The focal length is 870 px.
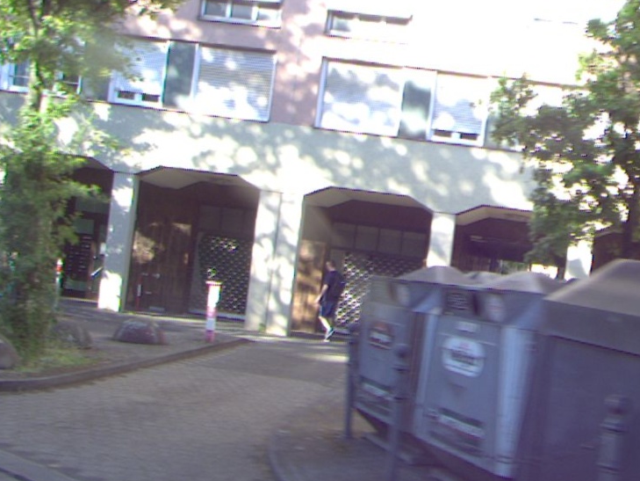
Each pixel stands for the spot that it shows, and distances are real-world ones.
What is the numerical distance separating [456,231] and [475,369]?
52.8 feet

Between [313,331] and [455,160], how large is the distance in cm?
601

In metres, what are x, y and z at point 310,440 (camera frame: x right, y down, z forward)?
(-0.08, 1.77, 8.05)

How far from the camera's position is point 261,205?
20694mm

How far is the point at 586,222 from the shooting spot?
1336cm

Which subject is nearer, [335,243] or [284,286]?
[284,286]

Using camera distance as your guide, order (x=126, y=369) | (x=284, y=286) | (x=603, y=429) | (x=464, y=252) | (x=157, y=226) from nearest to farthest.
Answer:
(x=603, y=429) < (x=126, y=369) < (x=284, y=286) < (x=464, y=252) < (x=157, y=226)

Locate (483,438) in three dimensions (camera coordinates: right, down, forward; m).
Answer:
(1.12, 1.31, 5.83)

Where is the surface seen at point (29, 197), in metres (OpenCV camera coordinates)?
(-3.28, -0.45, 10.84)

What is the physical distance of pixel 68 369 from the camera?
10952 millimetres

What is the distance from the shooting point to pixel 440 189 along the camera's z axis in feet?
64.4

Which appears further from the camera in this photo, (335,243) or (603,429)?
(335,243)

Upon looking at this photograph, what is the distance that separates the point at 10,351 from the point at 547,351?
6.93 m

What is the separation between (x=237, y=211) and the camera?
2376 cm

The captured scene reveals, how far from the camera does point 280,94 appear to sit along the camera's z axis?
20.8 m

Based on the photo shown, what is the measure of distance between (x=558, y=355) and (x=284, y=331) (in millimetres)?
15449

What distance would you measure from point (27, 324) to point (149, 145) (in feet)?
36.0

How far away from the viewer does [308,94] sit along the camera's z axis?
20.6 metres

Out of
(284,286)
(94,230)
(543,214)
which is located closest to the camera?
(543,214)

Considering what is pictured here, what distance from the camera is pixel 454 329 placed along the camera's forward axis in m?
6.48

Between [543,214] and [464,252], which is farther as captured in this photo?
[464,252]

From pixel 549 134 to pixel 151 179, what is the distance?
37.8 feet

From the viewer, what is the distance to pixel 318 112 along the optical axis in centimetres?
2062
